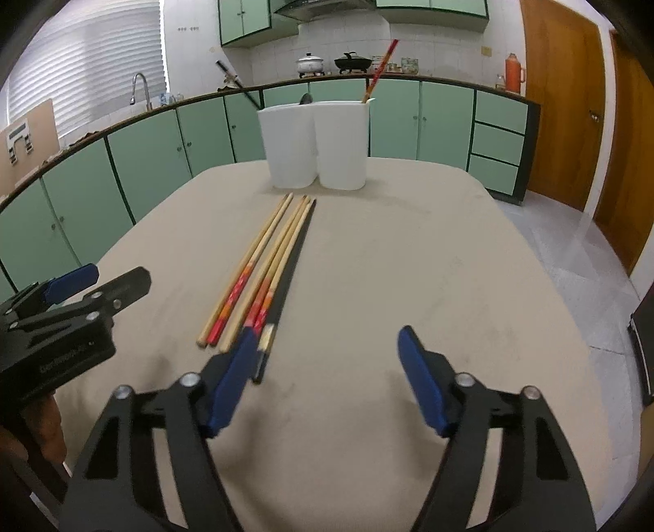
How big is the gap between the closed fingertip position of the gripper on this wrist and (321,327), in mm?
37

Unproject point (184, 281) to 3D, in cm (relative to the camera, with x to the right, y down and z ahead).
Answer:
(-13.7, 1.3, 20.9)

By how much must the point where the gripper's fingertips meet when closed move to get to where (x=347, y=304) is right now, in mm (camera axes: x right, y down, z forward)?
(12, -10, 51)

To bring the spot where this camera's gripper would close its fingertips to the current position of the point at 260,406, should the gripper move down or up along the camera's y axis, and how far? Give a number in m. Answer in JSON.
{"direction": "down", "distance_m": 0.042}

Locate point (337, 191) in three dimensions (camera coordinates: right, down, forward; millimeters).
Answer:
(12, -106, 337)

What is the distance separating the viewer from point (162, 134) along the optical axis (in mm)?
1088

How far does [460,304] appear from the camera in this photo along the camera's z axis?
171 millimetres

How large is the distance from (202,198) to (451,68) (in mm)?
2176

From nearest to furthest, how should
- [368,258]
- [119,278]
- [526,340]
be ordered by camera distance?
[119,278] < [526,340] < [368,258]

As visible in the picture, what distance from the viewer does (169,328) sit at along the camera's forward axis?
0.166 metres

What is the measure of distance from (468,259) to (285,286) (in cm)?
16.7

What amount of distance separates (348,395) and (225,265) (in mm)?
164

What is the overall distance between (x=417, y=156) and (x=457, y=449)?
182.9cm

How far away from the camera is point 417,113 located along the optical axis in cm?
136.5

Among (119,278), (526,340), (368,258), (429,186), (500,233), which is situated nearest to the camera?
(119,278)

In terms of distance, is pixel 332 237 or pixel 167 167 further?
pixel 167 167

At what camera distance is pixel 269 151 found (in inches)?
12.81

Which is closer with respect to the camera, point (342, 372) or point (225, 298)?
point (342, 372)

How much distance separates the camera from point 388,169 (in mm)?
403

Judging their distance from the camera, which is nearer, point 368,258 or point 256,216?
point 368,258

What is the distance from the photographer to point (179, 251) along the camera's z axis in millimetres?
250

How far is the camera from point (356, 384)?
132 mm

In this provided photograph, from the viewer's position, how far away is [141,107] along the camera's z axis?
1176 mm

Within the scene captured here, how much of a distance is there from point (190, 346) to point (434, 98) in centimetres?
176.5

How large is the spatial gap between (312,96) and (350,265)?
1890 millimetres

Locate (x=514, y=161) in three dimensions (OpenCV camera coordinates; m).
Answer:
(1.245, -0.713, 1.220)

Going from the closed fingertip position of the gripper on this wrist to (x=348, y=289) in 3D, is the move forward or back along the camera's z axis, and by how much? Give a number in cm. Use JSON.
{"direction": "forward", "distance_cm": 6.3}
